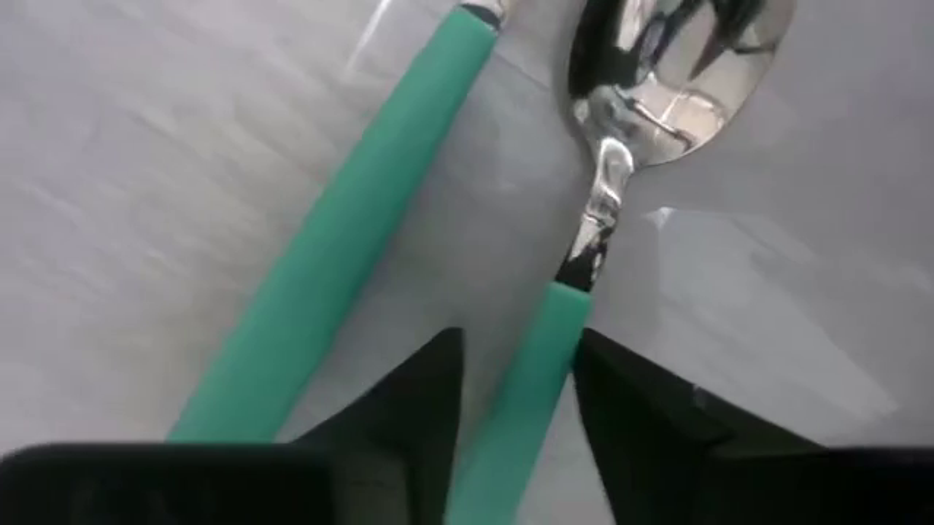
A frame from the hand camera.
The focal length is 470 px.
In this wrist-cam shot, should you move up or down to point straight at the teal-green handle seen at (498,464)? Down
How far does the teal-green handle seen at (498,464) lie from the point of view of this shot? No need to be exact. 9 cm
